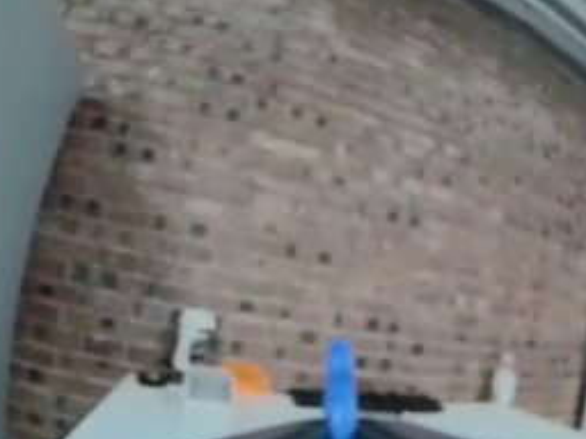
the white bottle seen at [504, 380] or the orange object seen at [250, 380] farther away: the white bottle
